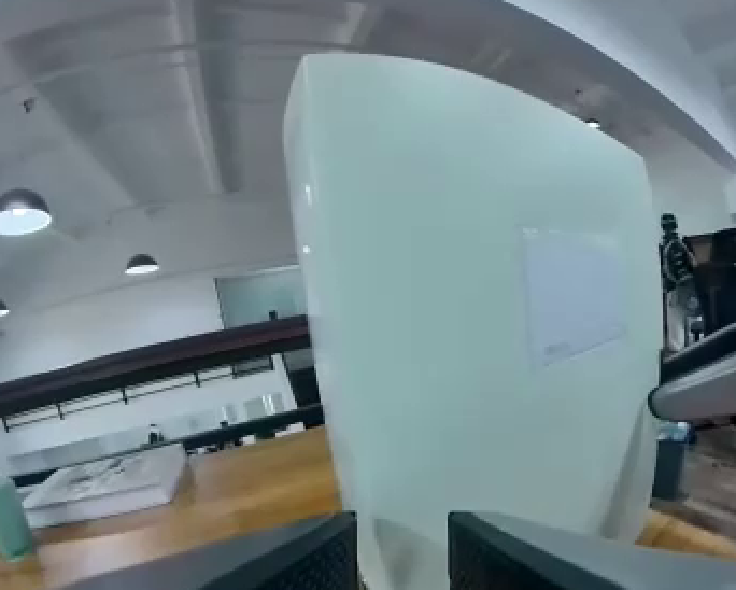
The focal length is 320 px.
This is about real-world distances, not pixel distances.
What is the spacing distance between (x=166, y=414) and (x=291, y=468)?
22.085ft

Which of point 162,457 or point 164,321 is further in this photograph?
point 164,321

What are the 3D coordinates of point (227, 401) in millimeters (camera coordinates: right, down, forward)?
(-2889, 2061, 6116)

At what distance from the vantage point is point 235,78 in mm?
3404

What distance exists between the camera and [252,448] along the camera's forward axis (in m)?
0.581

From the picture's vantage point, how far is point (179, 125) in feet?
12.896

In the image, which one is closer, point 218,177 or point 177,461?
point 177,461

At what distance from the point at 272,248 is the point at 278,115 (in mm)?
3201

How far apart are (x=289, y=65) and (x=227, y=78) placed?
2.327 feet

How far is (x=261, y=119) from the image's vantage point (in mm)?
4348

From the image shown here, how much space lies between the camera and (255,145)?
494.5 centimetres

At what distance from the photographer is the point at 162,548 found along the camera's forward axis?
286mm

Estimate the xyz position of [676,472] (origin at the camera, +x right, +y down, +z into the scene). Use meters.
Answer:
(1.317, 0.708, 0.883)

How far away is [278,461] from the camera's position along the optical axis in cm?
50.2

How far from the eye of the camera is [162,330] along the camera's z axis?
6.265 meters

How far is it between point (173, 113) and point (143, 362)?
4.295 meters

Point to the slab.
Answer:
(465,354)

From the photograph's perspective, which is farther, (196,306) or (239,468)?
(196,306)
